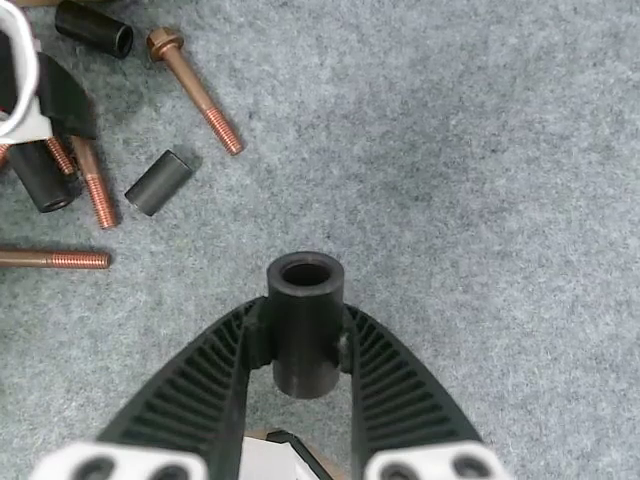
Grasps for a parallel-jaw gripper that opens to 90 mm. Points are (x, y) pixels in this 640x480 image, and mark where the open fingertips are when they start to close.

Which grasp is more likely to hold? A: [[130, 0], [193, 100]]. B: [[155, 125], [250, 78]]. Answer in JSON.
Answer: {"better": "B", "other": "finger_hits_object"}

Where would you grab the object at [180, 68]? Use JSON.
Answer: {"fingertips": [[162, 102], [222, 68]]}

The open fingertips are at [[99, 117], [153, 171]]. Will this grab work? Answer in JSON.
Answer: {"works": false, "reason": "finger_hits_object"}

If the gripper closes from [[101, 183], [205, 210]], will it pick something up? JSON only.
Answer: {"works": false, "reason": "blocked"}

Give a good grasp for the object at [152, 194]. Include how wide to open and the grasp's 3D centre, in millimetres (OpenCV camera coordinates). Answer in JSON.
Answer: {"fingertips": [[133, 160], [190, 208]], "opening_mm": 40, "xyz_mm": [-93, -31, 250]}

